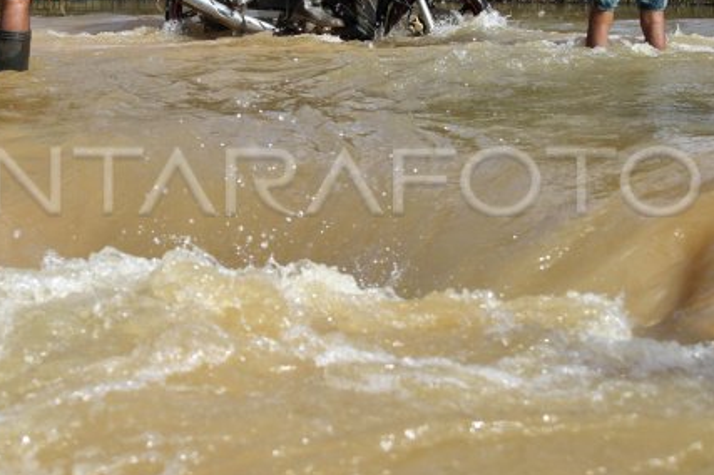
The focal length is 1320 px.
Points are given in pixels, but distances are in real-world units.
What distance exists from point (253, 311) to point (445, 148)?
1466 mm

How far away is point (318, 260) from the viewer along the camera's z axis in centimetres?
350

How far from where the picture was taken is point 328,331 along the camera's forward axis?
2.86m

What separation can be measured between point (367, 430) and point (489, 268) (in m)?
1.07

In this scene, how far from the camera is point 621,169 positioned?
12.4ft

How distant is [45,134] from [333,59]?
2318 mm

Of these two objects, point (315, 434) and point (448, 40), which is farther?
point (448, 40)

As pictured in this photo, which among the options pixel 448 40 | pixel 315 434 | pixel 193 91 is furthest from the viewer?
pixel 448 40

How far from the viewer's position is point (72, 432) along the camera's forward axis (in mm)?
2274

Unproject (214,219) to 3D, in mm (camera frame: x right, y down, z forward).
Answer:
(-397, -49, 3687)

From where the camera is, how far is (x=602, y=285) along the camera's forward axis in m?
3.13

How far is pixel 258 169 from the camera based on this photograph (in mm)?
3951

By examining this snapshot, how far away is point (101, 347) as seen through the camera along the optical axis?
2.71m

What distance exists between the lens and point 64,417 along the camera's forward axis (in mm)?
2335

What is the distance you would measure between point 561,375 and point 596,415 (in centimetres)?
21

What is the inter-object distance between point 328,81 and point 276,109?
0.81m

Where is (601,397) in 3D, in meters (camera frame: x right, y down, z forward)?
(0.44, 0.29, 2.45)

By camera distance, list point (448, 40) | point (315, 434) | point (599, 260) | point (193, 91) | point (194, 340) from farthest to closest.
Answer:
point (448, 40), point (193, 91), point (599, 260), point (194, 340), point (315, 434)

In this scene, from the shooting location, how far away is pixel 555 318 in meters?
2.91

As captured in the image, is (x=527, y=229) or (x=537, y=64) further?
(x=537, y=64)

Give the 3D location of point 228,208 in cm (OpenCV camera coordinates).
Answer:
(-36, -8, 374)

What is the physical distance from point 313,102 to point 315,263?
68.9 inches

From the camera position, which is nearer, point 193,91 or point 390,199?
point 390,199
